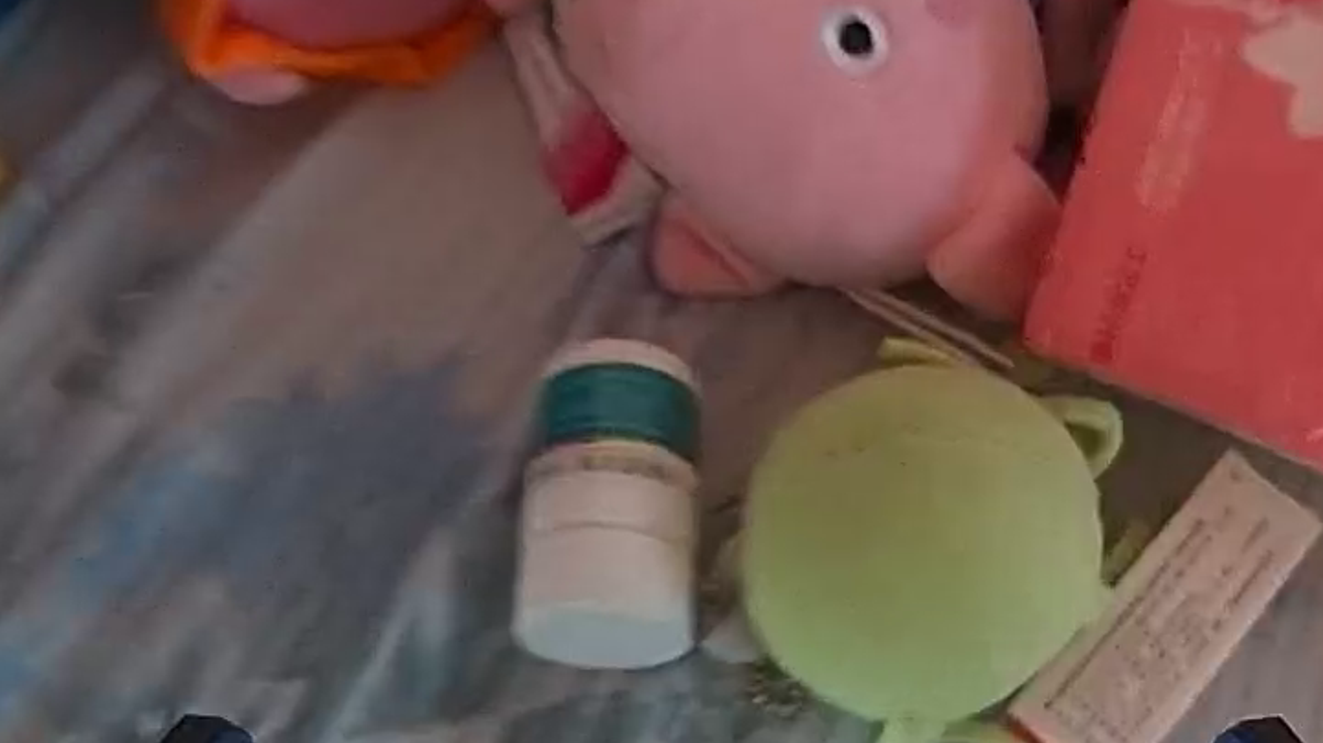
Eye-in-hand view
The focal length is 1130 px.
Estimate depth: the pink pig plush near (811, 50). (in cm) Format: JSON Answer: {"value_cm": 20.6}
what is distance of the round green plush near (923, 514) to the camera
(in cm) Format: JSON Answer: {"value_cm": 19.1}
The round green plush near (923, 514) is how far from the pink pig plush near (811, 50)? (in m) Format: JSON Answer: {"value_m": 0.089}
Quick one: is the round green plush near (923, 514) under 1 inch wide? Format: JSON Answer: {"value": false}
